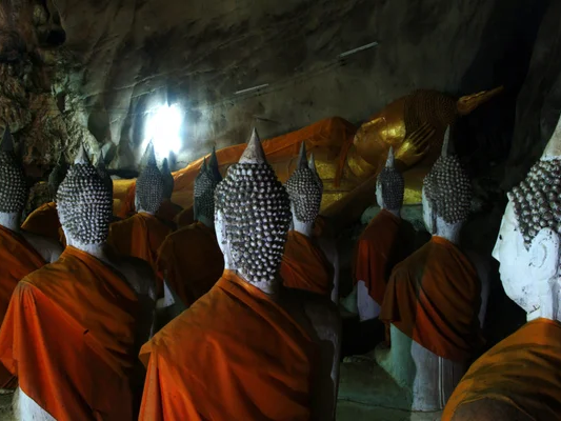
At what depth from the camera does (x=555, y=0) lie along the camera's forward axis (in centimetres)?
758

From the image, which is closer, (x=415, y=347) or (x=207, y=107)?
(x=415, y=347)

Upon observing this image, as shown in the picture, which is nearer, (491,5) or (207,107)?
(491,5)

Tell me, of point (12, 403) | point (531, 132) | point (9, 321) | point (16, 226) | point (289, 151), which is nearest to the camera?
point (9, 321)

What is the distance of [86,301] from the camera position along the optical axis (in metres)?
2.53

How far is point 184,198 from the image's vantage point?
30.3ft

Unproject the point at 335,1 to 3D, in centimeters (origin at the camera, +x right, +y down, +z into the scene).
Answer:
(111, -422, 1040)

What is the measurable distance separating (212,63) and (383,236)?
313 inches

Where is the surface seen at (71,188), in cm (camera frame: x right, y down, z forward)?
(-114, -12, 285)

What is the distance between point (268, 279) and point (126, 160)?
35.6ft

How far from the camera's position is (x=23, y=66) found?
11.8 m

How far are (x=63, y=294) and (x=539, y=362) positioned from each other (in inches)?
81.0

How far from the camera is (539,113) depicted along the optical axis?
6.99m

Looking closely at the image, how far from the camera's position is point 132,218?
207 inches

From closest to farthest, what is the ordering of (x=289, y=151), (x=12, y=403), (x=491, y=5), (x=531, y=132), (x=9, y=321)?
(x=9, y=321)
(x=12, y=403)
(x=531, y=132)
(x=491, y=5)
(x=289, y=151)

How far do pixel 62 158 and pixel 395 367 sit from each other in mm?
8338

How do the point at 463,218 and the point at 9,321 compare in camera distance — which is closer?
the point at 9,321

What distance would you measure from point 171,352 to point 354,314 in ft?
13.3

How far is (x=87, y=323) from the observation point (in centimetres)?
252

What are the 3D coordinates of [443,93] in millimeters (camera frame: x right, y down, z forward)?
(2808, -2020, 8822)

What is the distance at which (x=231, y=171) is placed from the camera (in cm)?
193

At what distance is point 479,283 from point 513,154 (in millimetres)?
4927

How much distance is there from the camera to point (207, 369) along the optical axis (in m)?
1.71
